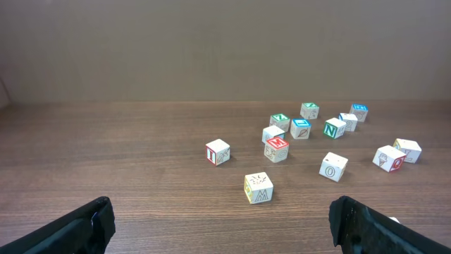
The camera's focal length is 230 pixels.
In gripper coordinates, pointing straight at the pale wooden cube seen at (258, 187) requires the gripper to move down.
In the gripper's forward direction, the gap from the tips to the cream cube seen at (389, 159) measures 24.0 cm.
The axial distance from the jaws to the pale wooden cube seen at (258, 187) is 17.0 cm.
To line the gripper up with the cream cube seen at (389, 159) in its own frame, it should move 26.7 cm to the right and 13.7 cm down.
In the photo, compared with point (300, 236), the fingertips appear higher.
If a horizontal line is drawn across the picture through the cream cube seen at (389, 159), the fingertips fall below it.
